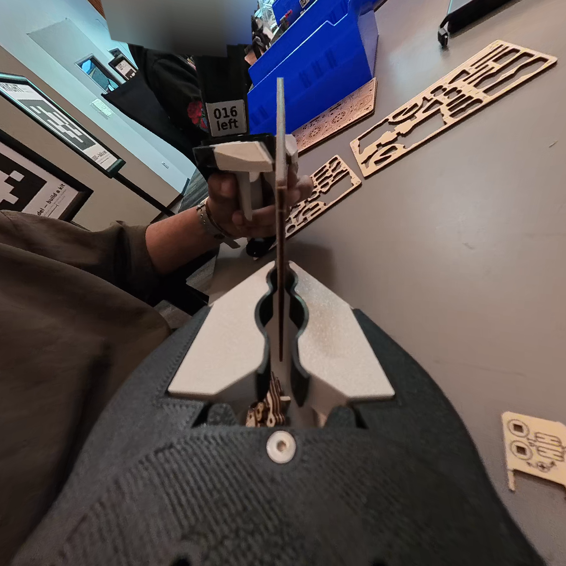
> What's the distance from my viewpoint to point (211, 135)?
256 millimeters.
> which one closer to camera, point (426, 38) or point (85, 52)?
Point (426, 38).
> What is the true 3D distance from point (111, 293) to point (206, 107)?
264 millimeters.
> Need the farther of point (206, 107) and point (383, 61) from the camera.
Point (383, 61).
